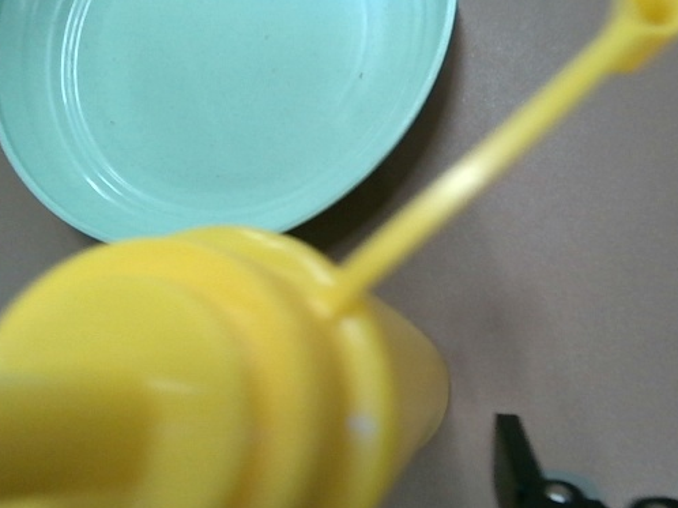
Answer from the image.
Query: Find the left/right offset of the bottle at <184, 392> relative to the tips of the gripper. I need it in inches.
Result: 0.6 inches left
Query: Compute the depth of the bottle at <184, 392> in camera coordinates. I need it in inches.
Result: 2.3 inches
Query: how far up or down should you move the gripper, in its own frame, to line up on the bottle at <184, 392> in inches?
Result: 2.2 inches up
